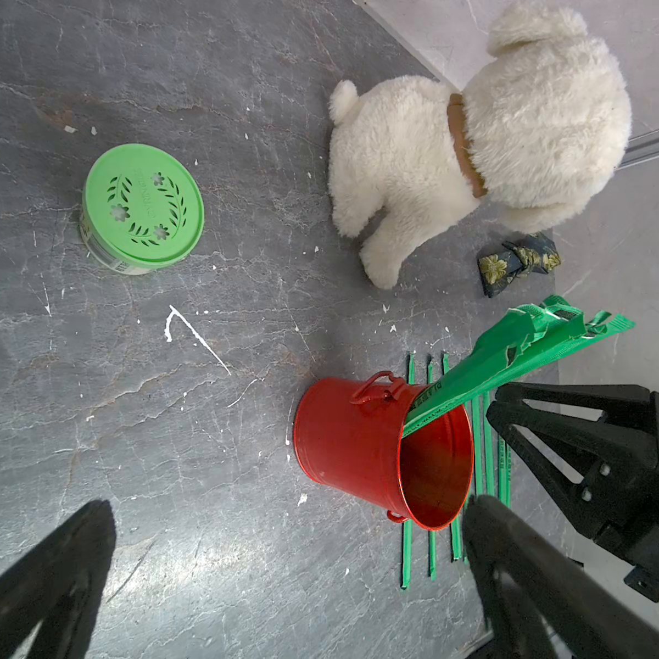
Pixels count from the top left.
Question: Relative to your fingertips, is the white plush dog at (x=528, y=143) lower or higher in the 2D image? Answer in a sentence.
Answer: The white plush dog at (x=528, y=143) is higher in the 2D image.

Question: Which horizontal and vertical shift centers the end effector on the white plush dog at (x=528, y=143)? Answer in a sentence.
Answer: Shift 17.4 cm right and 7.2 cm up.

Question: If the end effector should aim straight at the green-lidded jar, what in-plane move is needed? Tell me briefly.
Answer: About 8.5 cm left and 4.5 cm up.

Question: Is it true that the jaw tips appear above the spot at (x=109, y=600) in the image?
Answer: Yes.

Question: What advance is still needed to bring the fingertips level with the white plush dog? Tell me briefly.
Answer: 23.1 cm in the pointing direction.

